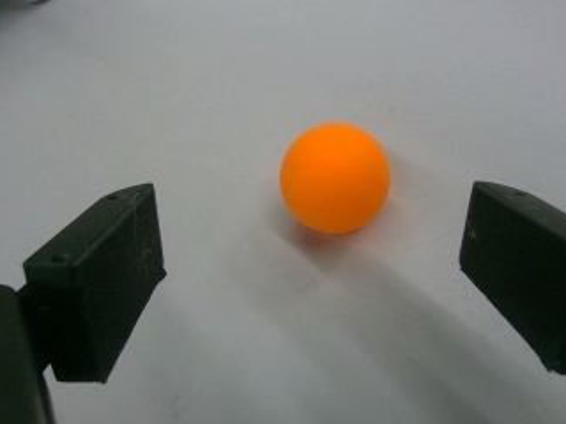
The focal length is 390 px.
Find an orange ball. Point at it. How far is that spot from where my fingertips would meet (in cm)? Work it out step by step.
Where the fingertips would meet: at (314, 241), depth ≈ 11.2 cm
Orange ball: at (335, 177), depth ≈ 12.7 cm
Ahead = object depth - fingertip depth = 12.7 - 11.2 = 1.5 cm
Right of the fingertips ≈ 0.8 cm
Down from the fingertips ≈ -2.0 cm
Straight-line distance = √(ahead² + right² + down²) = √(1.5² + 0.8² + (-2.0)²) = 2.6 cm
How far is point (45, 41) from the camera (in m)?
0.294
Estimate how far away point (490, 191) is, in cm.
9.1
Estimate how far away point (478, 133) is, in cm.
15.8
